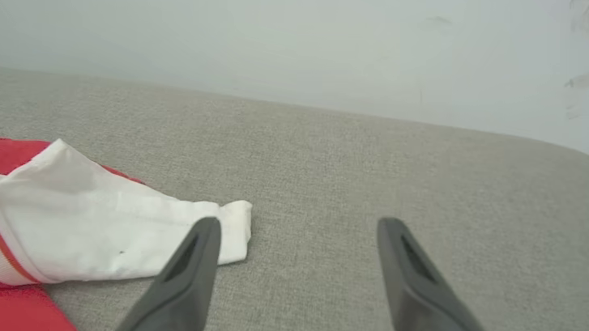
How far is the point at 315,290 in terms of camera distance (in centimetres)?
21.8

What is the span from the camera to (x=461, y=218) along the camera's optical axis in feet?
0.930

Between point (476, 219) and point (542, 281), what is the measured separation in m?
0.059

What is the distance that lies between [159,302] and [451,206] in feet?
0.857

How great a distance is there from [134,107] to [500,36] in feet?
1.457

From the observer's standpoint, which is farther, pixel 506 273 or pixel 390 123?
pixel 390 123

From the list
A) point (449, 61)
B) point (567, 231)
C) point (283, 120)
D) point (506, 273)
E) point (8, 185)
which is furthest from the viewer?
point (449, 61)

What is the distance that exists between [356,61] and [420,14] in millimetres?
97

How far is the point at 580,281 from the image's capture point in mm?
247

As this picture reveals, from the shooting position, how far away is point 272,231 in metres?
0.252

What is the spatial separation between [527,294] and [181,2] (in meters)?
0.524

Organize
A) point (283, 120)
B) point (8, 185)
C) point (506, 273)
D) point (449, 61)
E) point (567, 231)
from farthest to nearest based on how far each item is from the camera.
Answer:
1. point (449, 61)
2. point (283, 120)
3. point (567, 231)
4. point (506, 273)
5. point (8, 185)

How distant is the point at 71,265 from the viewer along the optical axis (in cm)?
19.5

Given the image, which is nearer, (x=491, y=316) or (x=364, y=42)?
(x=491, y=316)

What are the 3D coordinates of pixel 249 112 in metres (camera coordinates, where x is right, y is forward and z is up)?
(-0.046, 0.408, 0.053)

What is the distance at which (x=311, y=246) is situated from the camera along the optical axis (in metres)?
0.245

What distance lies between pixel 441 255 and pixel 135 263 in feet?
0.604

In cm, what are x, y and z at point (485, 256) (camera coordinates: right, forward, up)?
(12.5, 25.5, -5.9)

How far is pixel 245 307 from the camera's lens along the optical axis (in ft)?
0.671

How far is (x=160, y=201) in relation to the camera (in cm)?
24.5

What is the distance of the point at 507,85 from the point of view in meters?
0.543

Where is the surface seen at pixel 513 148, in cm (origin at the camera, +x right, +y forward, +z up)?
(21.5, 39.3, 1.7)

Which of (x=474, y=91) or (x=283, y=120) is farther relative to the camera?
(x=474, y=91)
